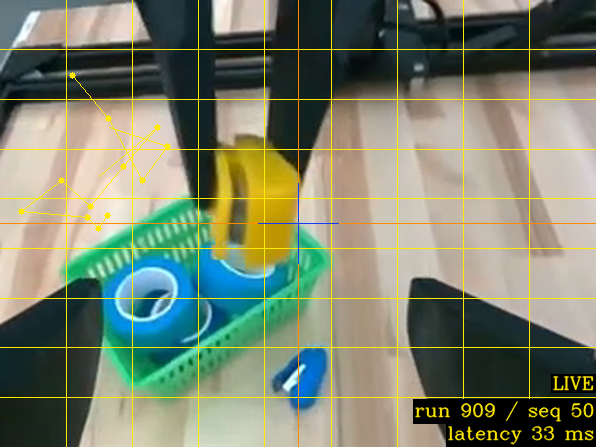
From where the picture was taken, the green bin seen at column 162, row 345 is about 387 millimeters away.
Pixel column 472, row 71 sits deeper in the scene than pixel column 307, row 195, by 89 millimeters.
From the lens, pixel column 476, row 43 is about 592 millimeters away.
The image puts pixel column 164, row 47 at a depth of 127 millimeters.
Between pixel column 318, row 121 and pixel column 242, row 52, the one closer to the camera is pixel column 318, row 121.
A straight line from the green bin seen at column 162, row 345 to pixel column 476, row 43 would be 411 millimeters long.
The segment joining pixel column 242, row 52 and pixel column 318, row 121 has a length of 513 millimeters.
